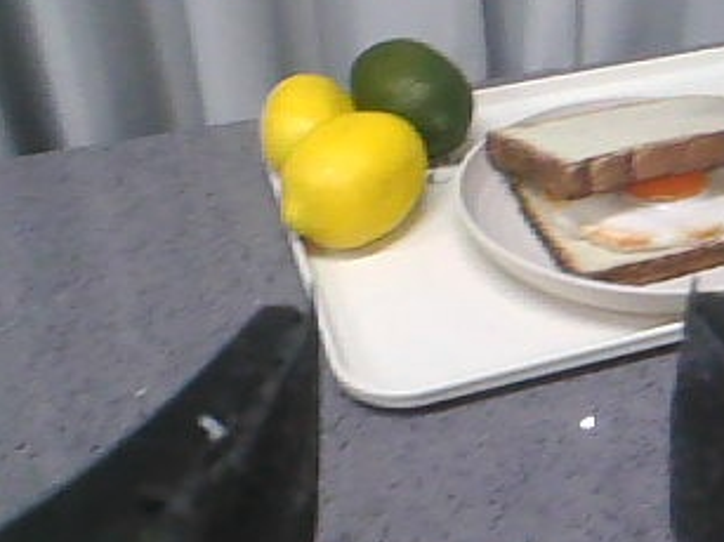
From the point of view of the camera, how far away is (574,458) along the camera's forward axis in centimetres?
46.5

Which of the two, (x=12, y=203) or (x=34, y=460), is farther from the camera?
(x=12, y=203)

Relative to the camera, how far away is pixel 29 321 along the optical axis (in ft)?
1.910

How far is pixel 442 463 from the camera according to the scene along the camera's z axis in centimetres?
47.1

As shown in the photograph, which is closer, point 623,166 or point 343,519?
point 343,519

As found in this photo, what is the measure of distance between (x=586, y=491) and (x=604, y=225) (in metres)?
0.147

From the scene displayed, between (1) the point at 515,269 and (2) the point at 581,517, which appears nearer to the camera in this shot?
(2) the point at 581,517

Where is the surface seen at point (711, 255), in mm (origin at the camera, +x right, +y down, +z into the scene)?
(164, -6, 537)

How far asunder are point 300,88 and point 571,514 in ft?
0.983

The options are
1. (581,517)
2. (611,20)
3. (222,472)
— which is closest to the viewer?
(222,472)

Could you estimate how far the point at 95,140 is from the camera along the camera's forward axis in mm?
753

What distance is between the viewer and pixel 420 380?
0.511 meters

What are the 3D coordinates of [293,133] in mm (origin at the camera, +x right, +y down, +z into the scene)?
(-37, -73, 618)

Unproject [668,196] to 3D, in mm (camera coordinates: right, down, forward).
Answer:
(150, -35, 558)

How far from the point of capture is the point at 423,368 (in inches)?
20.40

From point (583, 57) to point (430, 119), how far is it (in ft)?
0.647

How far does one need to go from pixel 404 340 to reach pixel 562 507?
122 mm

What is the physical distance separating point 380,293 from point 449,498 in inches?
5.38

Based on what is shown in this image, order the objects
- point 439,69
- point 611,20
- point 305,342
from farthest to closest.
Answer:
point 611,20
point 439,69
point 305,342

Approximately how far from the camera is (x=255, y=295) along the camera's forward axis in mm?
579

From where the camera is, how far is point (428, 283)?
1.871ft

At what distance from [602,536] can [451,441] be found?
0.076m

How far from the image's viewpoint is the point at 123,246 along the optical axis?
2.063 ft
